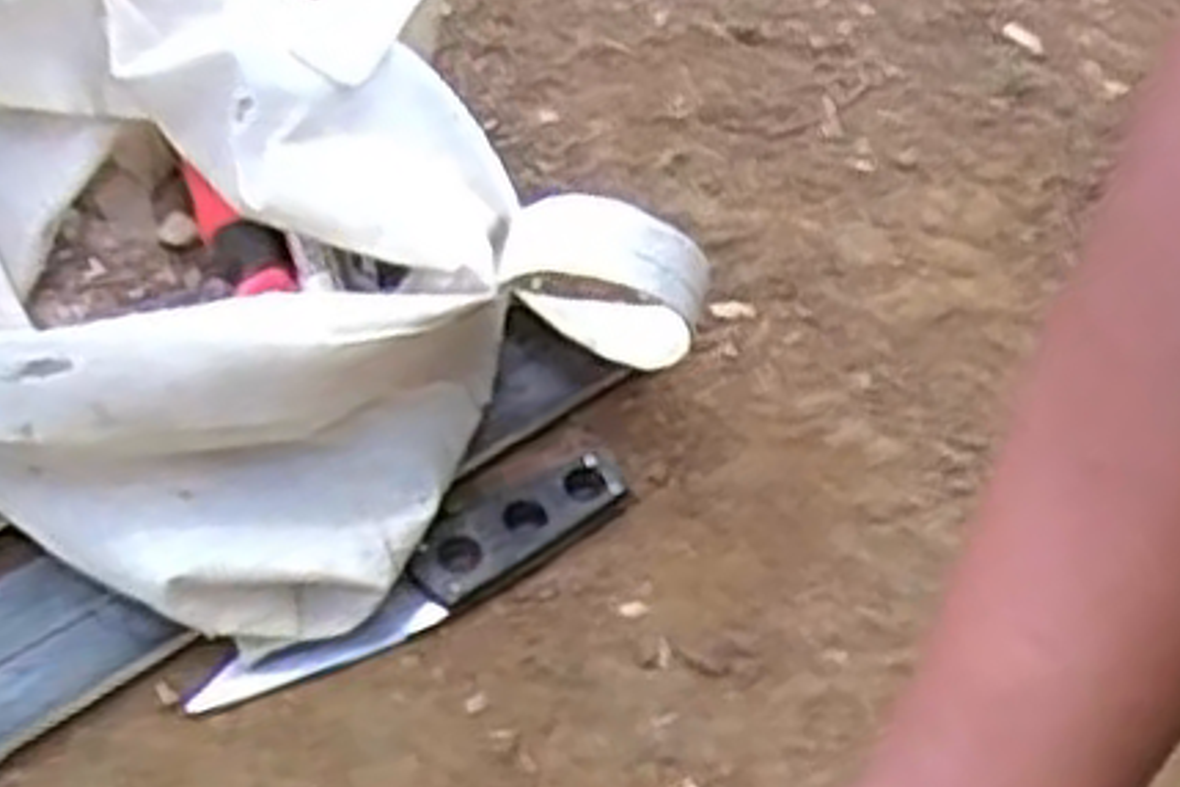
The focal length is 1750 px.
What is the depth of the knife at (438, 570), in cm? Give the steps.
Edge pixels: (193, 716), (609, 458)
Real span across the line of sight ≈ 15.7 cm
Span in pixels = √((609 - 193)² + (716 - 458)²) = 490 px
Distance from the camera = focal length · real span / span in pixels = 1750 · 15.7 / 490 = 56.1 cm
